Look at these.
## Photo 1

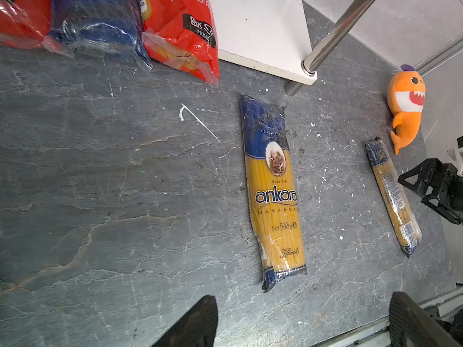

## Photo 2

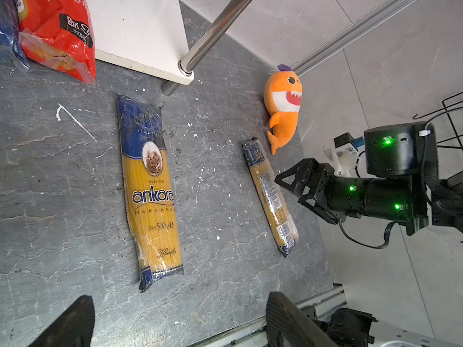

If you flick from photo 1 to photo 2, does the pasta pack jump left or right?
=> left
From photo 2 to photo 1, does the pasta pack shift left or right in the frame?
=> right
